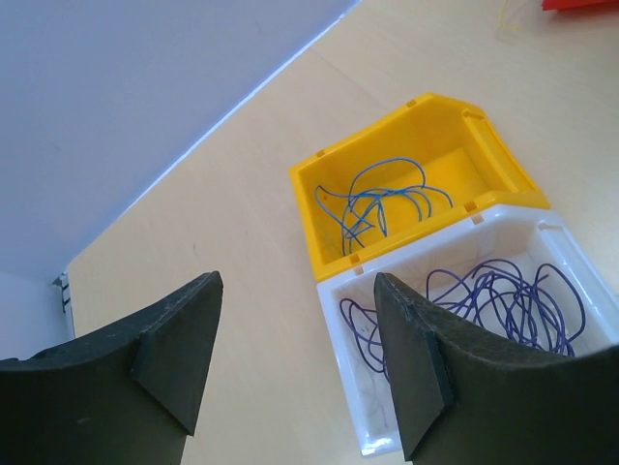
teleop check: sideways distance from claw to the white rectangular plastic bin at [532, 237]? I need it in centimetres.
16.7 to the right

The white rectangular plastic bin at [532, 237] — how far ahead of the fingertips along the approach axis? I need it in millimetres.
90

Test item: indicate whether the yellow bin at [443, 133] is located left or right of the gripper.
right

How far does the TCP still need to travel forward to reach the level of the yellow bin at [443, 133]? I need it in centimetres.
21.0

